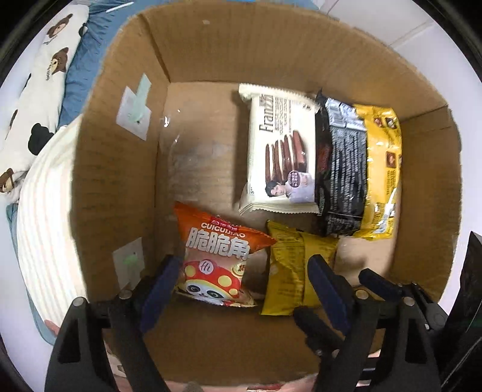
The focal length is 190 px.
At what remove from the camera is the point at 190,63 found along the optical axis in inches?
4.87

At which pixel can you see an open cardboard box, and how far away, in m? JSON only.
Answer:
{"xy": [120, 168], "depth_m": 0.096}

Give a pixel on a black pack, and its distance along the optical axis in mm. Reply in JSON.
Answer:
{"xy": [340, 168], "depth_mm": 150}

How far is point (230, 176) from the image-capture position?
0.536 ft

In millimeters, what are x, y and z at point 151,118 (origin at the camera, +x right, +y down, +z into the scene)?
(-75, -70, 126)

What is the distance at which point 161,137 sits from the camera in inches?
5.99

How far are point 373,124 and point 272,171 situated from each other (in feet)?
0.403

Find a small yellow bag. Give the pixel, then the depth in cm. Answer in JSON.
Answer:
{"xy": [296, 265], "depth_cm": 14.6}

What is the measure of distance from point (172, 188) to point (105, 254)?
90mm

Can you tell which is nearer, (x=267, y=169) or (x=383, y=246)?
(x=267, y=169)

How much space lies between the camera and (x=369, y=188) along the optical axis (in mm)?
147

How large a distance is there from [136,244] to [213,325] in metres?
0.092

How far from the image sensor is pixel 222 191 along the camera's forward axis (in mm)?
163

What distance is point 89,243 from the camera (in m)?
0.069

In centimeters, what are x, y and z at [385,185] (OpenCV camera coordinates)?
(14.3, -1.9, 14.6)

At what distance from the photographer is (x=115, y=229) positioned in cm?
9.5

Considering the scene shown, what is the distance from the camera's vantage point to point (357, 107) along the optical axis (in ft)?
0.500

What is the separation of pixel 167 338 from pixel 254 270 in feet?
0.333

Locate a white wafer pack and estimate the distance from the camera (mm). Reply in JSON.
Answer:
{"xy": [280, 150], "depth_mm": 142}

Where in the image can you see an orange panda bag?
(217, 258)

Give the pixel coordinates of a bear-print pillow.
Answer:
(39,89)
